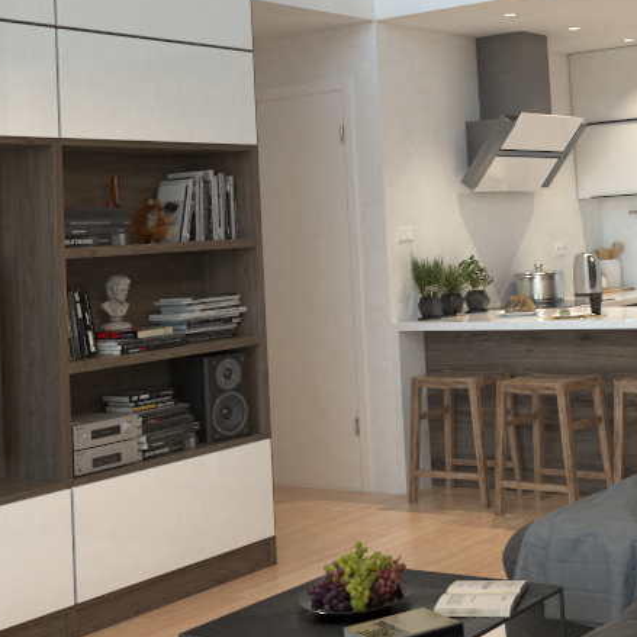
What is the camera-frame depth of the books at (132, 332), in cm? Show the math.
Opposite edges: (97, 332), (176, 335)
Physical size across the line of sight ≈ 30.0 cm
Size in the image = sqrt((176 - 97)^2 + (335 - 332)^2) = 79 px
Focal length ≈ 1290 px
Distance = focal length * physical size / size in the image = 1290 * 30.0 / 79 = 489.9 cm
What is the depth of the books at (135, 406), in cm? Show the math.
Opposite edges: (105, 406), (176, 405)
Physical size across the line of sight ≈ 26.9 cm
Size in the image = sqrt((176 - 105)^2 + (406 - 405)^2) = 71 px
Distance = focal length * physical size / size in the image = 1290 * 26.9 / 71 = 488.7 cm
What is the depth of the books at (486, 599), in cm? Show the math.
Opposite edges: (439, 599), (519, 599)
Physical size across the line of sight ≈ 20.8 cm
Size in the image = 519 - 439 = 80 px
Distance = focal length * physical size / size in the image = 1290 * 20.8 / 80 = 335.4 cm
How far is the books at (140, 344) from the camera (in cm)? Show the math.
Opposite edges: (96, 344), (182, 344)
Physical size across the line of sight ≈ 32.4 cm
Size in the image = 182 - 96 = 86 px
Distance = focal length * physical size / size in the image = 1290 * 32.4 / 86 = 486.0 cm
